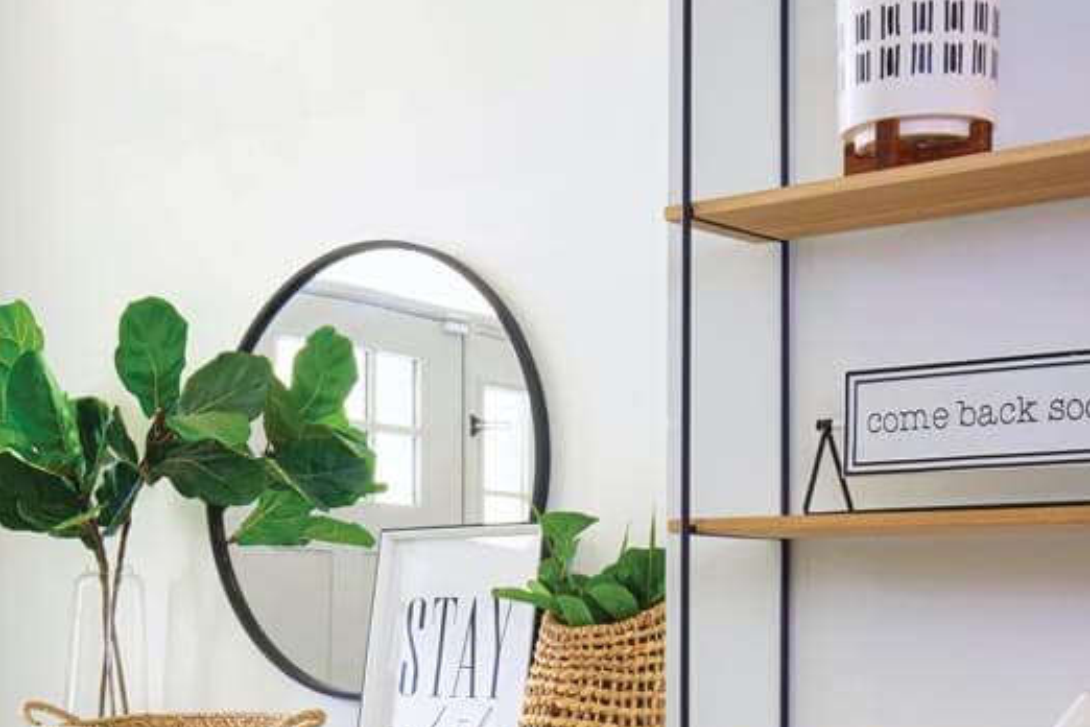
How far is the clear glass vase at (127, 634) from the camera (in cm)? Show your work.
Edges: (95, 574), (94, 716)
Actual size ~ 27.5 cm
Apparent size = sqrt((95 - 94)**2 + (716 - 574)**2) = 142 px
Focal length ~ 1960 px
Distance = focal length * actual size / apparent size = 1960 * 27.5 / 142 = 379.6 cm
